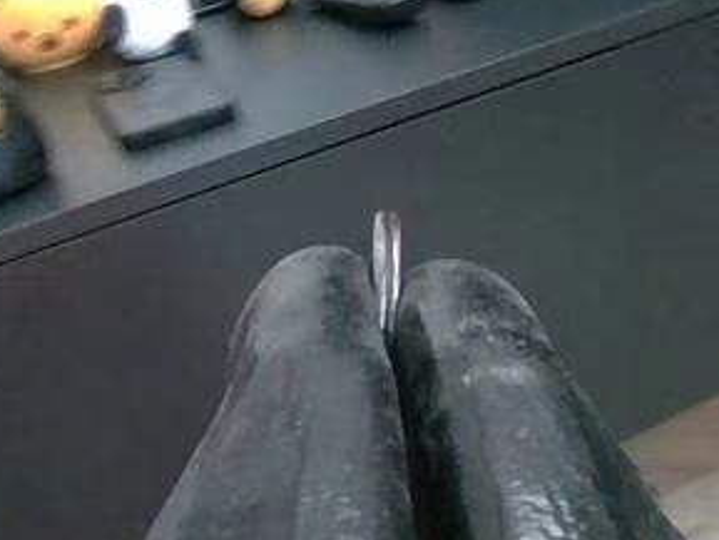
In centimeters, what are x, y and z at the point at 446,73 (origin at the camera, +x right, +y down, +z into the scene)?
(5.2, -12.1, 62.6)

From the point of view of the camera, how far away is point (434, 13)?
752 mm

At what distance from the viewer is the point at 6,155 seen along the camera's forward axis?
0.57 metres

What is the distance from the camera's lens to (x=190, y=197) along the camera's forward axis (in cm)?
57.7

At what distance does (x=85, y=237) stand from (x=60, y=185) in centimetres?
4.4

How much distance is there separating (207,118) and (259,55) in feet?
0.45

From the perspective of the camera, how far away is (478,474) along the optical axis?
63mm

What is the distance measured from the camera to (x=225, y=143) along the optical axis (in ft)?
1.95

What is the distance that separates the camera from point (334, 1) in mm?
793

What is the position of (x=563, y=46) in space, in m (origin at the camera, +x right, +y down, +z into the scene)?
(0.129, -0.143, 0.651)

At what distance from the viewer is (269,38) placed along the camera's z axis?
0.78m

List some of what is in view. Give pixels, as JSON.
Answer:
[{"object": "thin metal ring", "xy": [389, 240]}]

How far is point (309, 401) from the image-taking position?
65 mm

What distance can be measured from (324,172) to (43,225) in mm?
167
